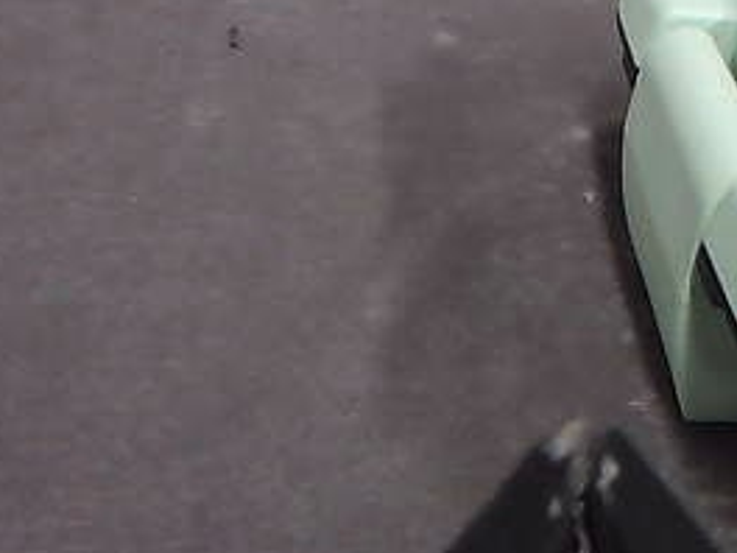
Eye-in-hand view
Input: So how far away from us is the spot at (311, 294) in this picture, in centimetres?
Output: It's roughly 34.9 centimetres from the lens.
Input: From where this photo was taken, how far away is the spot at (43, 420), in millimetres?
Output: 307 millimetres or so.
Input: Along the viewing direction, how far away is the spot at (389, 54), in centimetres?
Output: It's roughly 46.6 centimetres from the lens.
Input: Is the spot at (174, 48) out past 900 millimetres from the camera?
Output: no
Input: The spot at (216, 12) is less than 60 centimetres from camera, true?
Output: yes
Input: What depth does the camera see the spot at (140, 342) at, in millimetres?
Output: Approximately 330 millimetres.
